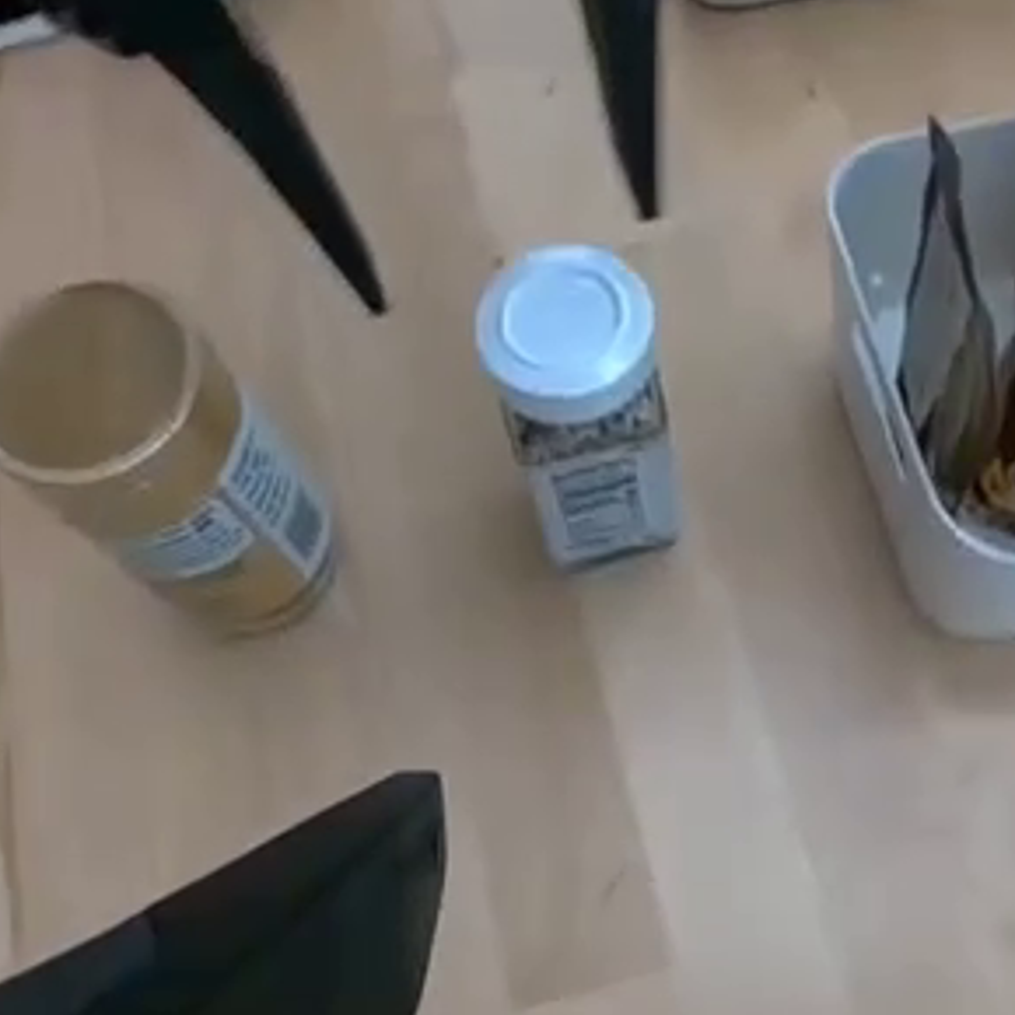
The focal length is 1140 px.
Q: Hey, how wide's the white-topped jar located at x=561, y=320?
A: approximately 4.0 centimeters
